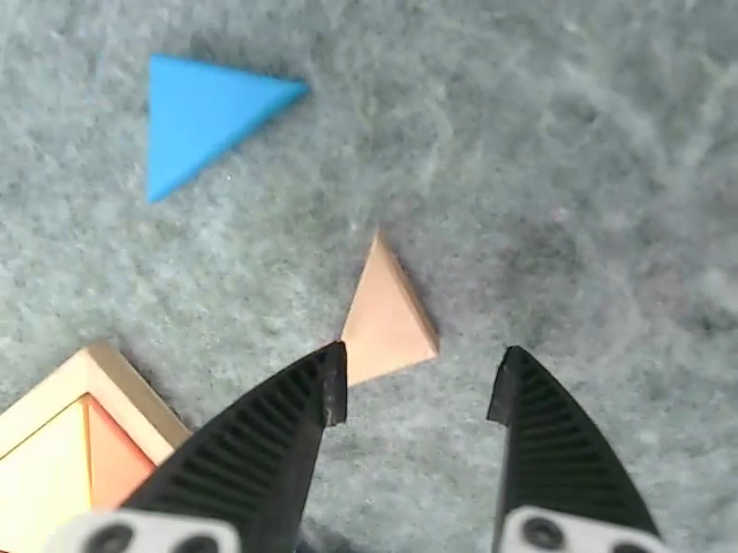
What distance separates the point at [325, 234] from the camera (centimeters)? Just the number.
13.2

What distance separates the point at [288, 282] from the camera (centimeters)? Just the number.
13.9

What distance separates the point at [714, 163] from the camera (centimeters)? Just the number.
10.8

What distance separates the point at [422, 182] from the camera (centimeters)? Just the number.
12.3

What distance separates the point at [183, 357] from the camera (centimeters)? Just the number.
15.3

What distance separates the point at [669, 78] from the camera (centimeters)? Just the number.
10.5

